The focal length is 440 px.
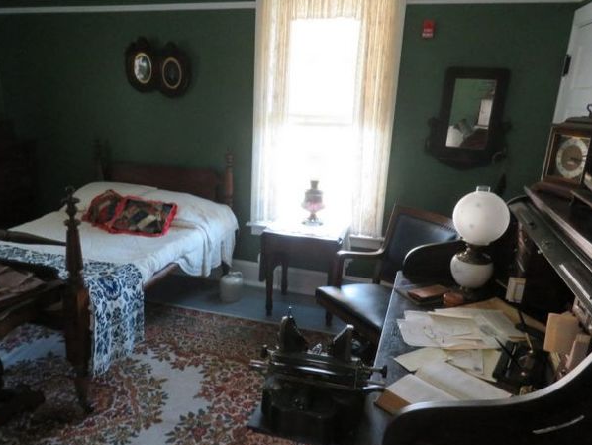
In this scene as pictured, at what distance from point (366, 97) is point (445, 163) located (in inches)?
30.0

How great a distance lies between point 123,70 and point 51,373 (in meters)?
2.60

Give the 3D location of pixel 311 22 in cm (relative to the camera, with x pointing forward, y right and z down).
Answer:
(331, 11, -151)

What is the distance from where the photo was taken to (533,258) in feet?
5.48

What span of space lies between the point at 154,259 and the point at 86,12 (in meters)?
2.51

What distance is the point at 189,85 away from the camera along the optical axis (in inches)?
144

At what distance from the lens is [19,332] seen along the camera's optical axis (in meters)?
2.84

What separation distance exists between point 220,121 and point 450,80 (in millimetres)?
1816

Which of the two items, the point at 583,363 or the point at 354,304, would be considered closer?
the point at 583,363

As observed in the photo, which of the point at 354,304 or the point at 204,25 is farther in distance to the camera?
the point at 204,25

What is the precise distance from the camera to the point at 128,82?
3.80 metres

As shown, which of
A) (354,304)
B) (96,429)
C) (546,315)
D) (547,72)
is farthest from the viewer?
(547,72)

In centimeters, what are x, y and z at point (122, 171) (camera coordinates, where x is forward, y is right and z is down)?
(391, -159, -46)

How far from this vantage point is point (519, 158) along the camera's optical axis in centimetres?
319

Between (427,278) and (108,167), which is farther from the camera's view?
(108,167)

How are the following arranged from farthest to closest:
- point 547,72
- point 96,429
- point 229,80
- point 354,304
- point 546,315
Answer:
1. point 229,80
2. point 547,72
3. point 354,304
4. point 96,429
5. point 546,315

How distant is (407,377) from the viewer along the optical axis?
4.02 ft

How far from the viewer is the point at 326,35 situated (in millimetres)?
3317

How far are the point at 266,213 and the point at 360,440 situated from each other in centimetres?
276

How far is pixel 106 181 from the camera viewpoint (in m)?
3.87

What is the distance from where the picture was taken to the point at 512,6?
3012mm

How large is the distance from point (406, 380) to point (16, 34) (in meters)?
4.63

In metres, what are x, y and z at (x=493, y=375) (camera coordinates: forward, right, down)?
(1.28, 0.57, 0.44)
